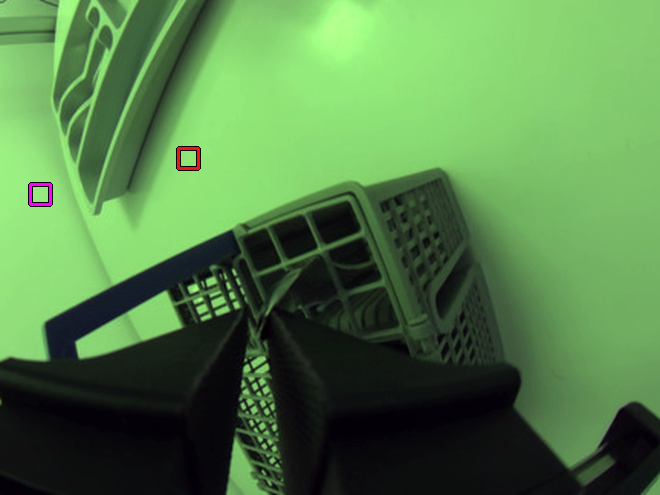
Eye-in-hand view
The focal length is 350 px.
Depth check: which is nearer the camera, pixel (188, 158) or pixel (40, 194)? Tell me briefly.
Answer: Pixel (188, 158), by the look of it.
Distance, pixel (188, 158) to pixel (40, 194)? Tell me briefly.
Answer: Somewhere around 519 millimeters.
